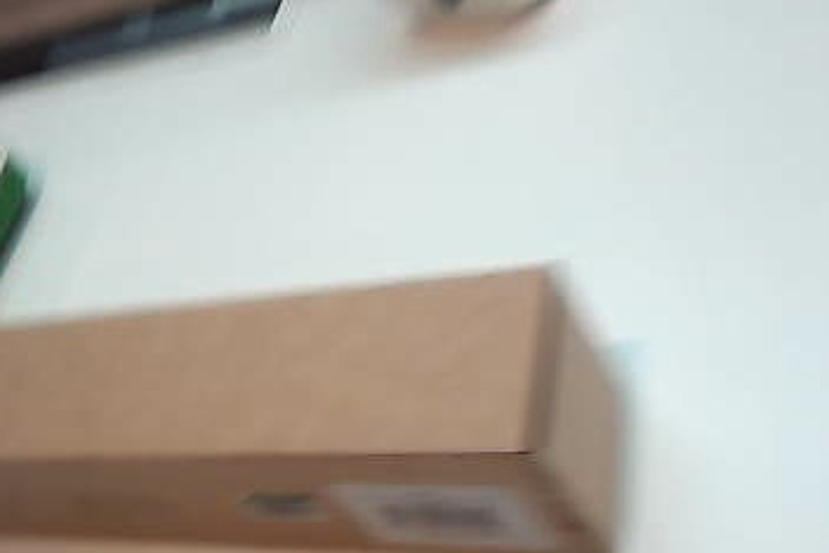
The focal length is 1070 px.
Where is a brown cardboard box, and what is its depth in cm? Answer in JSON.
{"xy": [427, 417], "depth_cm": 30.1}
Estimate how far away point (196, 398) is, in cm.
35.1
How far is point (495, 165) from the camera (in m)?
0.452
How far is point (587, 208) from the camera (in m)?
0.412
